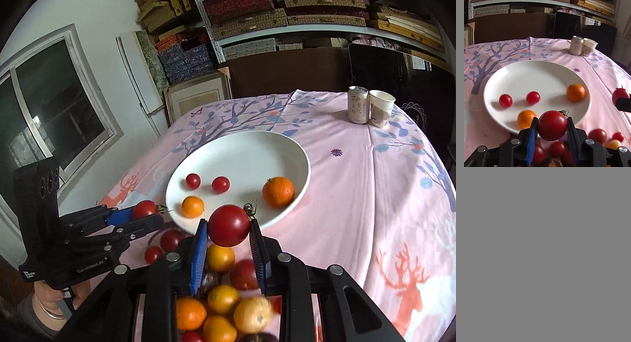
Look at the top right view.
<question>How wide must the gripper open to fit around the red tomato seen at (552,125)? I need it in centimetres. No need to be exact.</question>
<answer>Maybe 3 cm.</answer>
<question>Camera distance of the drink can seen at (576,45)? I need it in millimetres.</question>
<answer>It's roughly 503 mm from the lens.</answer>
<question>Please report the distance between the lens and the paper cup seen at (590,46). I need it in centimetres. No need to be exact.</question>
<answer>I'd say 51 cm.</answer>
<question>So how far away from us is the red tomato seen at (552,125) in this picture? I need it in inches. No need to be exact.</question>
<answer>That's 4 in.</answer>
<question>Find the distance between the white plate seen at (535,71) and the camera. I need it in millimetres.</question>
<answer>About 346 mm.</answer>
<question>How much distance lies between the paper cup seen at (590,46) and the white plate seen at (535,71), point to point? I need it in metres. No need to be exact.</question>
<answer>Looks like 0.34 m.</answer>
